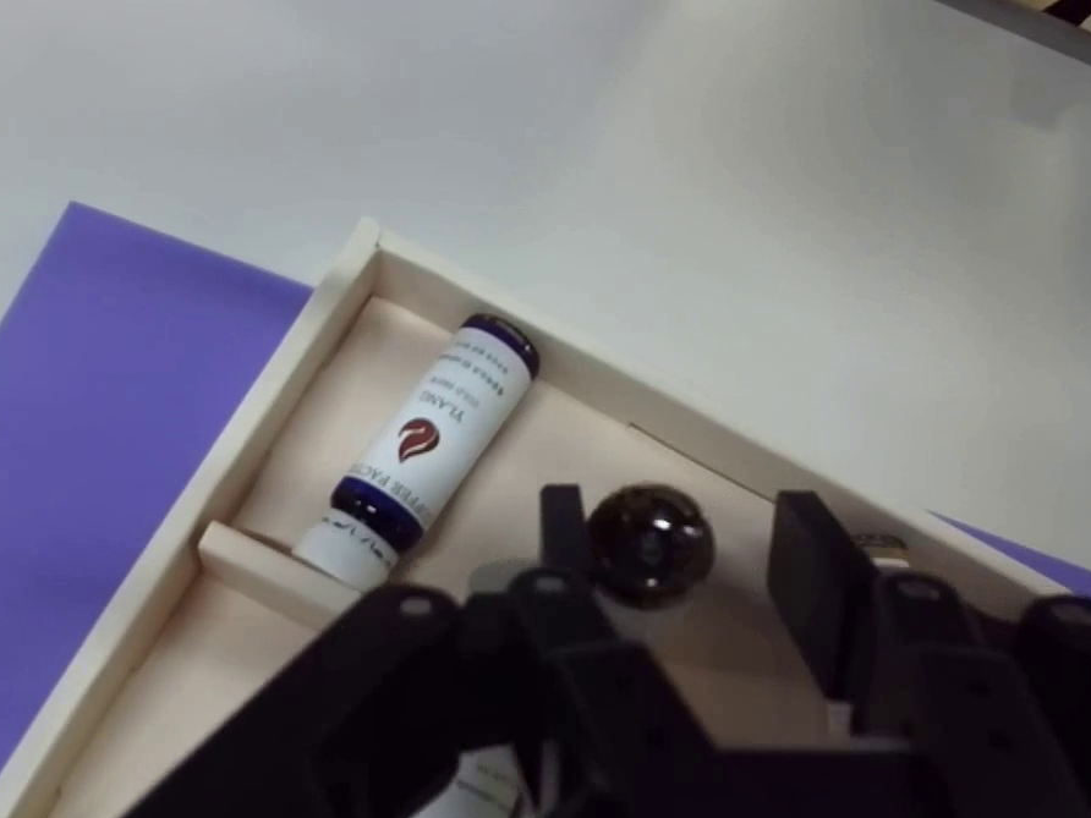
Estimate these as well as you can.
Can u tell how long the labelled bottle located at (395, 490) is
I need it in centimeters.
8
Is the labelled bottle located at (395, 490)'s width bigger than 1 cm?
Yes.
